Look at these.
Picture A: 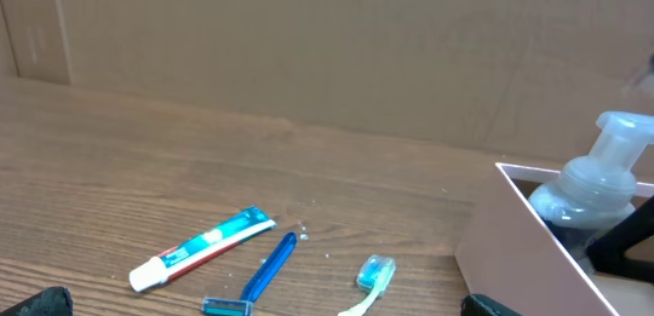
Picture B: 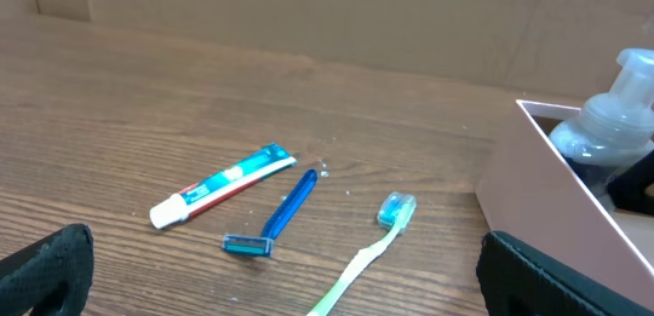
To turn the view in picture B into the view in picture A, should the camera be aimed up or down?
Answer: up
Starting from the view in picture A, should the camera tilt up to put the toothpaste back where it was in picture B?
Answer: no
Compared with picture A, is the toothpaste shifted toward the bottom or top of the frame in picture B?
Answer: top
